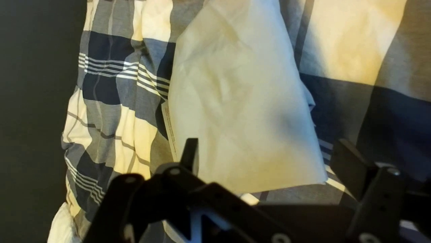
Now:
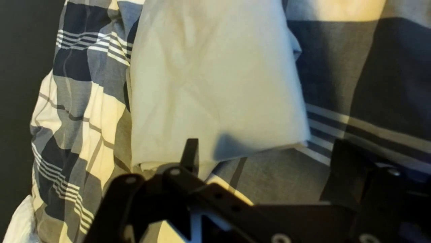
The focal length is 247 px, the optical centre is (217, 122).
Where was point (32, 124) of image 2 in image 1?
[64, 140]
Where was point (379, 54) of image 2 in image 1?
[375, 111]
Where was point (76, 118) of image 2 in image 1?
[108, 136]
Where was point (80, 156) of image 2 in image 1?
[114, 170]
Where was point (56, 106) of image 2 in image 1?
[86, 124]
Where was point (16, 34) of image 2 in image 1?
[27, 46]
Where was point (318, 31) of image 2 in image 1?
[327, 86]
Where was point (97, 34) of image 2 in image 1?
[123, 63]
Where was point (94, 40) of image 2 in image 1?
[120, 68]
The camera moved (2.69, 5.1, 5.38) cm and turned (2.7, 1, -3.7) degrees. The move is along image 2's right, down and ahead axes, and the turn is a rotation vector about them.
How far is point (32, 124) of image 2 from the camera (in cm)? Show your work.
Match in image 1: (64, 140)
Lens distortion: small
Corrected for the turn = (64, 140) rotated by (-2.7, -1, 3.7) degrees = (56, 142)
Parallax in x = 56 - 32 = 24 px
Pixels from centre = 56 - 217 = -161 px
Depth = (focal length × move right - pixels from centre × move ahead) / parallax = (247 × 2.69 - (-161) × 5.38) / 24 = (664.43 - (-866.18)) / 24 = 1530.61 / 24 = 63.8 cm
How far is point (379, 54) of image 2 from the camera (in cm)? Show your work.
Match in image 1: (375, 111)
Lens distortion: small
Corrected for the turn = (375, 111) rotated by (-2.7, -1, 3.7) degrees = (369, 133)
Parallax in y = 133 - 54 = 79 px
Pixels from centre = 133 - 122 = 11 px
Depth = (focal length × move down - pixels from centre × move ahead) / parallax = (247 × 5.1 - 11 × 5.38) / 79 = (1259.7 - 59.18) / 79 = 1200.52 / 79 = 15.2 cm
